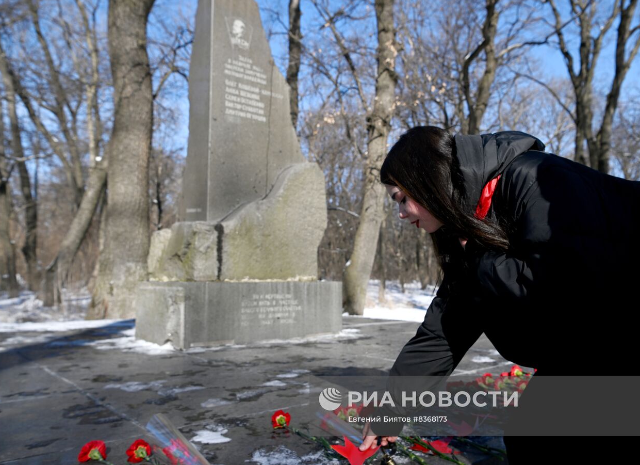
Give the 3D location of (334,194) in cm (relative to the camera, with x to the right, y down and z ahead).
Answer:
(48, -126, 1730)

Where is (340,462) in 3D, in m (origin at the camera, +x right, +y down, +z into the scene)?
(0.08, 0.92, 2.06)

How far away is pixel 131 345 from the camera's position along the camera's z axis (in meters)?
5.21

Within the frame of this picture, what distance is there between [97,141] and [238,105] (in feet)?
51.7

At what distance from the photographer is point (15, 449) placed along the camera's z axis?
2.22 m

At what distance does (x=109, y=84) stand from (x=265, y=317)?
1116cm

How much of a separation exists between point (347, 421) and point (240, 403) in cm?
81

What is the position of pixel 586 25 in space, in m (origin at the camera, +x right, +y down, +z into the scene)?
(7.77, -6.03, 15.11)

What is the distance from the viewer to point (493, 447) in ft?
7.30

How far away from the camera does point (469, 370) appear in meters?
3.88

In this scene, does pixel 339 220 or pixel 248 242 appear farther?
pixel 339 220

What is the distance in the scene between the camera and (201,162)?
589cm

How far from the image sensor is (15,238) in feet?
65.7

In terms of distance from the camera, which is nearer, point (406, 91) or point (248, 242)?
point (248, 242)

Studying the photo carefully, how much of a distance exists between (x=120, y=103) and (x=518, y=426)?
9770 mm

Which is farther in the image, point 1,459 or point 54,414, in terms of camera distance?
point 54,414

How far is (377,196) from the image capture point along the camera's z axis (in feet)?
34.1

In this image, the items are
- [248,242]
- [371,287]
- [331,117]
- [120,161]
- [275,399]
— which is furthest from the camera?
[371,287]

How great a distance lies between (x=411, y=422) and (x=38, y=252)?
28.8 m

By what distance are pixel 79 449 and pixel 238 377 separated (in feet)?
5.03

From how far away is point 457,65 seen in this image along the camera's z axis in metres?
17.5

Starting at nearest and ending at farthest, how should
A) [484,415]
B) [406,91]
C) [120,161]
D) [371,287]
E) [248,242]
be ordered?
[484,415], [248,242], [120,161], [406,91], [371,287]

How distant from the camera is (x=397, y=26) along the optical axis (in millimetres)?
15471
